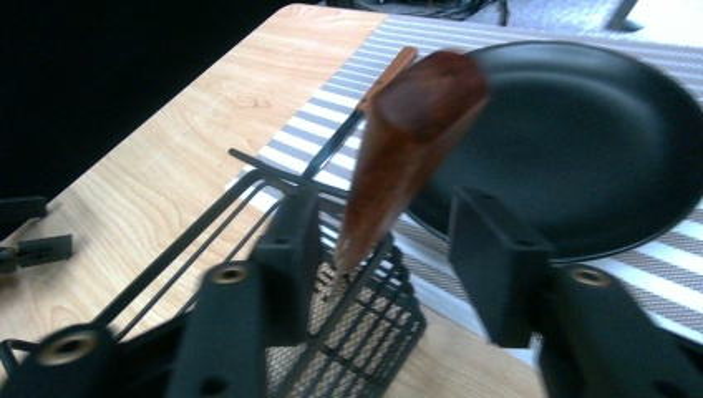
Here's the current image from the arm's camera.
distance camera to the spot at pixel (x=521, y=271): 7.5 cm
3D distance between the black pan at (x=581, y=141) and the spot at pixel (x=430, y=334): 17.5 cm
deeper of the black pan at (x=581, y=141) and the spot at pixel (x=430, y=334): The black pan at (x=581, y=141)
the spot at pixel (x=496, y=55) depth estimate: 30.9 cm
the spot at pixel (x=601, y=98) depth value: 27.0 cm
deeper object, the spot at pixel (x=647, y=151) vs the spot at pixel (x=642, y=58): The spot at pixel (x=642, y=58)
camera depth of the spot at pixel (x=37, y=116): 77.7 cm
